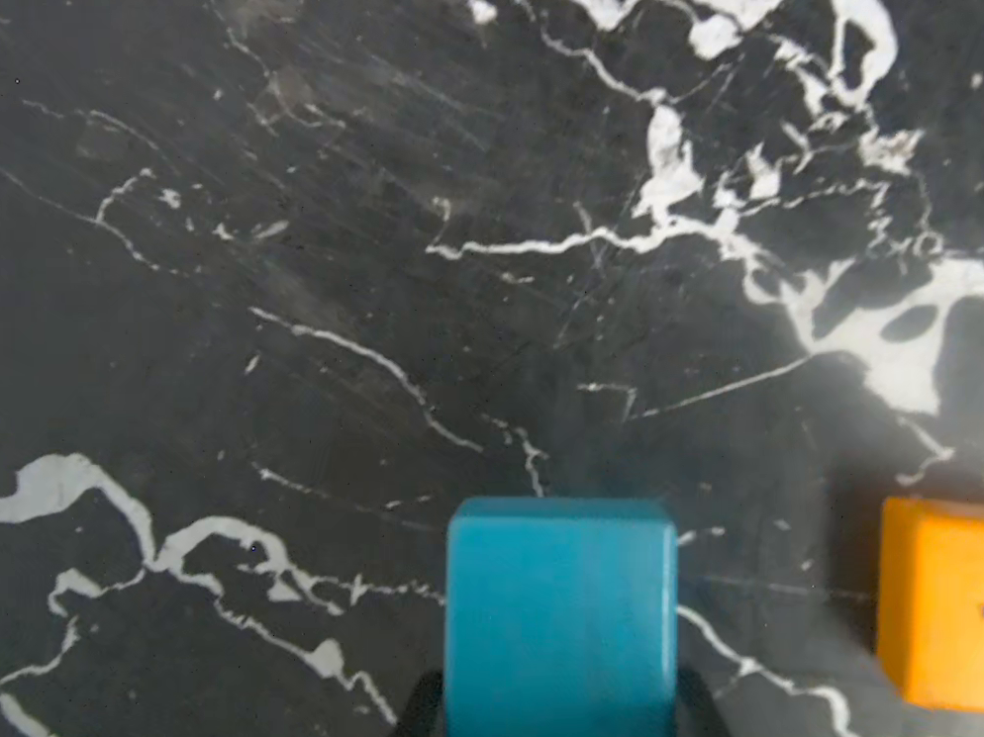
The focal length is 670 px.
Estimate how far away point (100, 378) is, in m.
0.138
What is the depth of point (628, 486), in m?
0.124
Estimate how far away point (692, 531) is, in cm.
12.2
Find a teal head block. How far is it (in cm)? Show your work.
Location: (561, 571)
Endpoints: (446, 718), (673, 720)
Size in pixels = sqrt((673 - 446)**2 + (720 - 718)**2) = 227 px
Actual size ~ 2.7 cm
Distance = focal length * actual size / size in pixels = 670 * 2.7 / 227 = 8.0 cm
